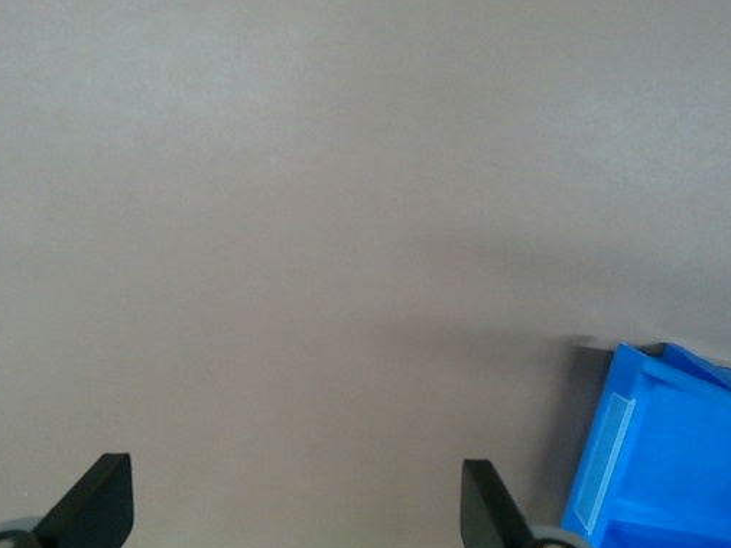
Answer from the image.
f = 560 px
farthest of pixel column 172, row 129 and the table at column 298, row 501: the table at column 298, row 501
